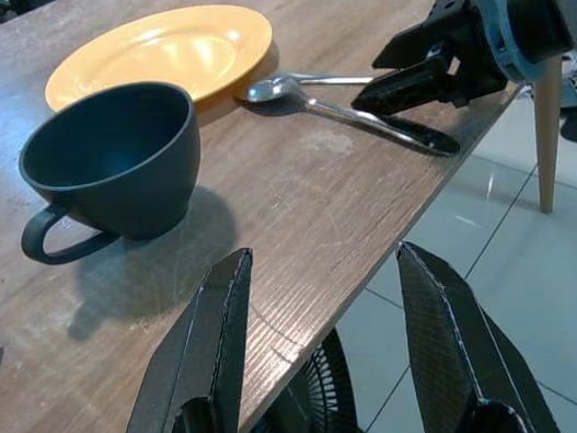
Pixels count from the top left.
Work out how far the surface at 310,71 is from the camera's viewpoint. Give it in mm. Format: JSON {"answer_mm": 365}
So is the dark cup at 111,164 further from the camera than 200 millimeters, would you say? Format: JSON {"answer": true}
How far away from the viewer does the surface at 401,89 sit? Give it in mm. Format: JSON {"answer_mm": 273}
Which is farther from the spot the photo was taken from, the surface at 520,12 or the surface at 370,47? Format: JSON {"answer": "surface at 370,47"}
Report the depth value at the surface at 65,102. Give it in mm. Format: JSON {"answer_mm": 369}
